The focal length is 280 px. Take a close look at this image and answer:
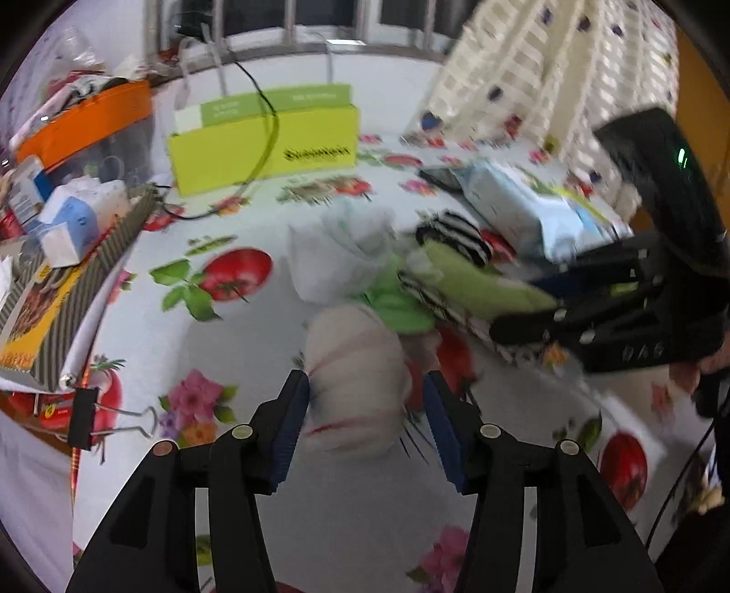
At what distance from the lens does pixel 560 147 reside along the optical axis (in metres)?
0.51

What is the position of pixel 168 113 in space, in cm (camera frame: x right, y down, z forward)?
(-38.4, -38.0, 35.3)

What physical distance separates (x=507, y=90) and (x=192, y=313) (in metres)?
0.69

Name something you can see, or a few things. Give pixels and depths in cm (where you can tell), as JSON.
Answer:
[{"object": "binder clip", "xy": [87, 420]}, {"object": "beige rolled cloth", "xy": [356, 361], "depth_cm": 12.0}]

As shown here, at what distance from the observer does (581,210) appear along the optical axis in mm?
263

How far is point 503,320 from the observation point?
5.90 inches

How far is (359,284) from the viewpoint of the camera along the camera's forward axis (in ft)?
0.58

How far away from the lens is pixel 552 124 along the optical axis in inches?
19.92

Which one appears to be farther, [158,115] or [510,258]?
[158,115]

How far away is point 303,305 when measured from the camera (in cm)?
19.7

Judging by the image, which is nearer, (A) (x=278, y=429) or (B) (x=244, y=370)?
(A) (x=278, y=429)

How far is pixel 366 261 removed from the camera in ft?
0.54

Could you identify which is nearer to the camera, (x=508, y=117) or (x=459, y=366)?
(x=459, y=366)

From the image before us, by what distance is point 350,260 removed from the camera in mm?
159

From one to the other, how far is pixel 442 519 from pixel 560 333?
11.1cm

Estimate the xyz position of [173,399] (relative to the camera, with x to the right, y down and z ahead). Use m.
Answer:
(-0.119, 0.058, 0.140)

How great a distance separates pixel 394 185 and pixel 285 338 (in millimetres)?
263

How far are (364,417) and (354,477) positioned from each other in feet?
0.15
